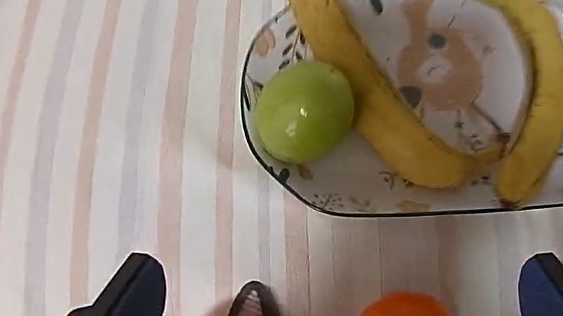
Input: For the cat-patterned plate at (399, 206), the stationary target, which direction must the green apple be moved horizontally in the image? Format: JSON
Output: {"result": "right"}
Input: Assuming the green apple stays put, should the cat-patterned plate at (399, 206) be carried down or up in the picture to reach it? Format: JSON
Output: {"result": "up"}
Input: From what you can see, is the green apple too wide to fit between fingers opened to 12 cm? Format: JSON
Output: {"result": false}
